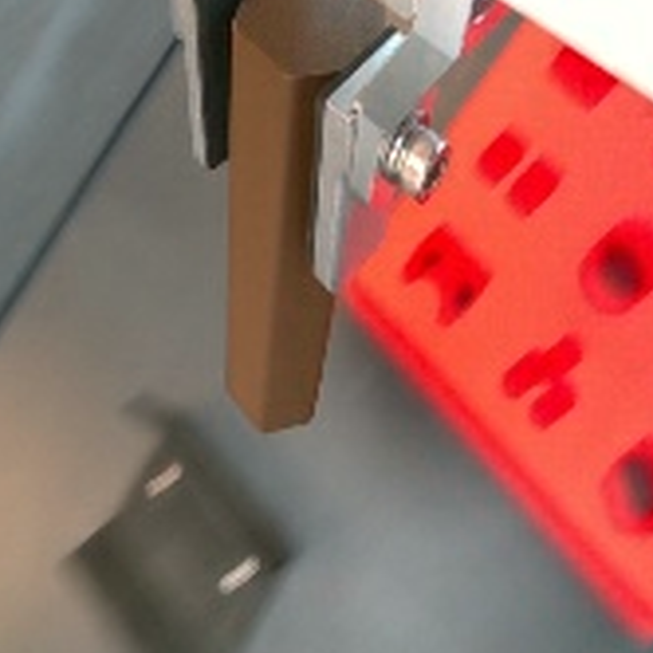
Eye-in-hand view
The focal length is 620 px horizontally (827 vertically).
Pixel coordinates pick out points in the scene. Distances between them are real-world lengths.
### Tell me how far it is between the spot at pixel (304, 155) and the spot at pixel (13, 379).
44.0cm

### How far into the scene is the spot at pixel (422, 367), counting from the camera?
41.0cm

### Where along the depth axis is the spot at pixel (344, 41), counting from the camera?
12.1cm

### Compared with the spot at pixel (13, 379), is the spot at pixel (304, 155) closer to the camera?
yes

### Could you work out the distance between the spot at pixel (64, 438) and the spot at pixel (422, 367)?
27.9cm

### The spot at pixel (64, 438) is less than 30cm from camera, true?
no

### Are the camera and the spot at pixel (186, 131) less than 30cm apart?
no

